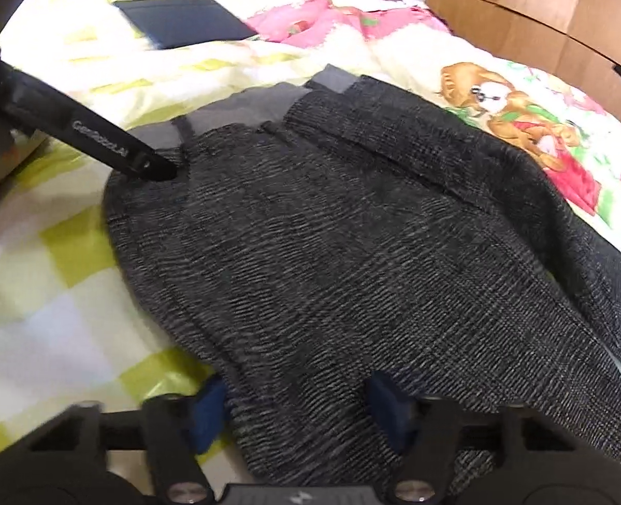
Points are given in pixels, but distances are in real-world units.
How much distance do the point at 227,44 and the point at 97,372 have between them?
21.06 inches

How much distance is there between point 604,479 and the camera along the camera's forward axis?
1.79 inches

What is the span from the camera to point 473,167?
0.792ft

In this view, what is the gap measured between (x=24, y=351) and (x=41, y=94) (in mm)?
117

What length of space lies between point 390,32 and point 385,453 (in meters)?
0.89

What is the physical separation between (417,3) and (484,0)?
1.902 ft

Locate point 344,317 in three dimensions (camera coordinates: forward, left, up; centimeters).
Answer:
(17.1, -1.5, -2.9)

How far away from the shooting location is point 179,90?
1.142 feet

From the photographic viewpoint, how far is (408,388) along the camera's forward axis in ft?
0.49

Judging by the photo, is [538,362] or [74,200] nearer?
[538,362]

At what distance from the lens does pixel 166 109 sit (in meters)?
0.31

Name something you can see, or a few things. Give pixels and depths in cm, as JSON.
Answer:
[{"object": "pants", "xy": [357, 261], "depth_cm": 19.5}]

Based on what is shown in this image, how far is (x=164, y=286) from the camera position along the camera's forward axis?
0.17 meters

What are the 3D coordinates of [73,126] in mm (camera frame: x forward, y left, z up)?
(151, 111, 62)

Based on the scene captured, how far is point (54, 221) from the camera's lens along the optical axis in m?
0.20

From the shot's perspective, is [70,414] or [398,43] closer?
[70,414]

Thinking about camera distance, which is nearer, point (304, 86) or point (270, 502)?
point (270, 502)

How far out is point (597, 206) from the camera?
1.139ft
